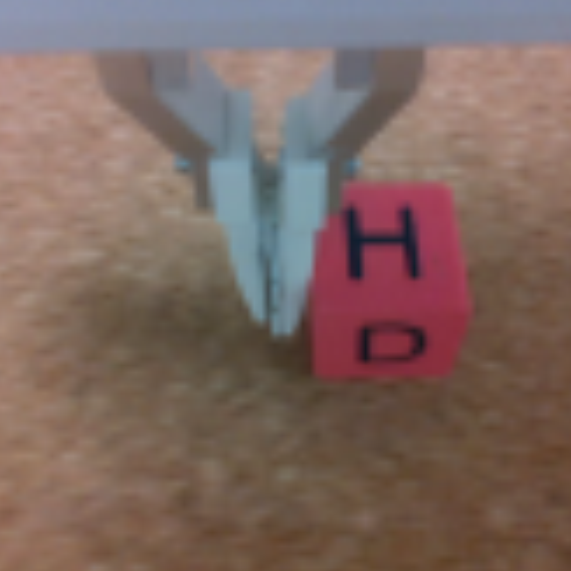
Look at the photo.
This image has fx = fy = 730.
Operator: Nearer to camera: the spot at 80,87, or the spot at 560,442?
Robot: The spot at 560,442.
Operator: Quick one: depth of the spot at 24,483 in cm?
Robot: About 17.7 centimeters.
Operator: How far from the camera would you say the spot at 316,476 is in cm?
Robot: About 17.4 centimeters.
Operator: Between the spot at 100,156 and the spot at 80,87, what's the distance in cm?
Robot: About 3.4 centimeters.
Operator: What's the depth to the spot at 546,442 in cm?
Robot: About 17.5 centimeters.
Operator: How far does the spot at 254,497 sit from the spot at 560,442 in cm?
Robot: About 7.4 centimeters.
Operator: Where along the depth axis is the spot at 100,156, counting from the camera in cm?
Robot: About 23.2 centimeters.
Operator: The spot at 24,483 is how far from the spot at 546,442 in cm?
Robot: About 12.5 centimeters.
